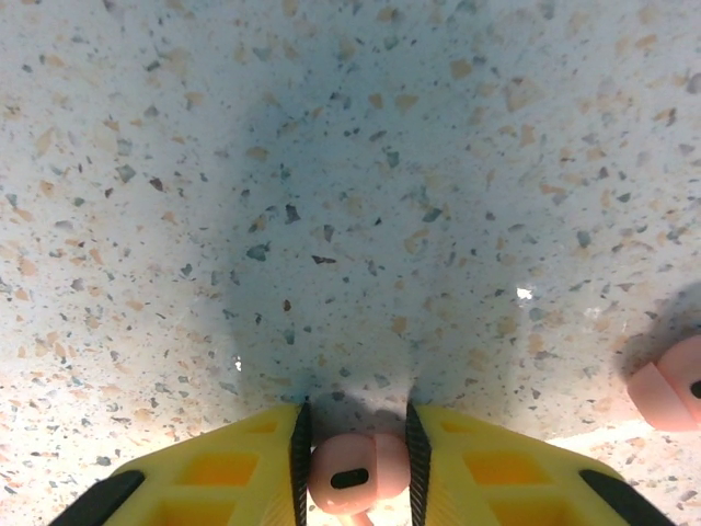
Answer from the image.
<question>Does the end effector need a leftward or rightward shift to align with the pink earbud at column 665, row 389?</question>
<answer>right</answer>
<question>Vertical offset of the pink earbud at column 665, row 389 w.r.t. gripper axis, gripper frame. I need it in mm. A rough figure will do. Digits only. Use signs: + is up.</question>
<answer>20</answer>
